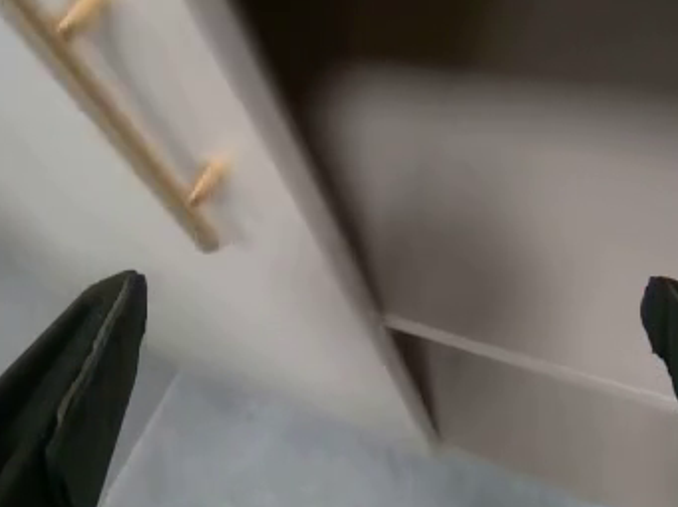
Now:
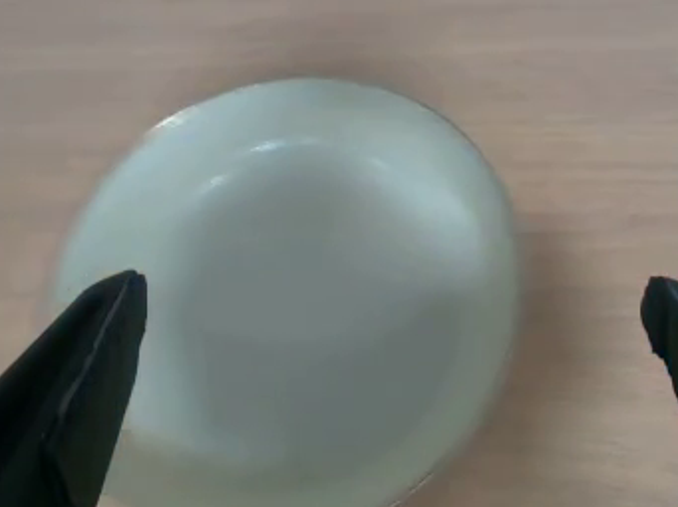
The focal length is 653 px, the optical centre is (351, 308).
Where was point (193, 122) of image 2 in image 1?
out of view
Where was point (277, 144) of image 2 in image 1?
out of view
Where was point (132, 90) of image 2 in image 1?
out of view
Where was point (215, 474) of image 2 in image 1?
out of view
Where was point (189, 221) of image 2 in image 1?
out of view
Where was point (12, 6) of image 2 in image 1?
out of view
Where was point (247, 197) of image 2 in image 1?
out of view
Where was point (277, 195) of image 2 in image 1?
out of view
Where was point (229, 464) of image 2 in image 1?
out of view
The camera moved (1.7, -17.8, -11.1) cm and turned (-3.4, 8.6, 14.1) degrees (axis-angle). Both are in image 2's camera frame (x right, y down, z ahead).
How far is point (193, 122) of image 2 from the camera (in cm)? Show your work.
Match in image 1: out of view, so can't triangulate
Estimated depth ≈ 18.9 cm
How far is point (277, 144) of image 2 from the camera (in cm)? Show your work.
Match in image 1: out of view, so can't triangulate
Estimated depth ≈ 20.3 cm
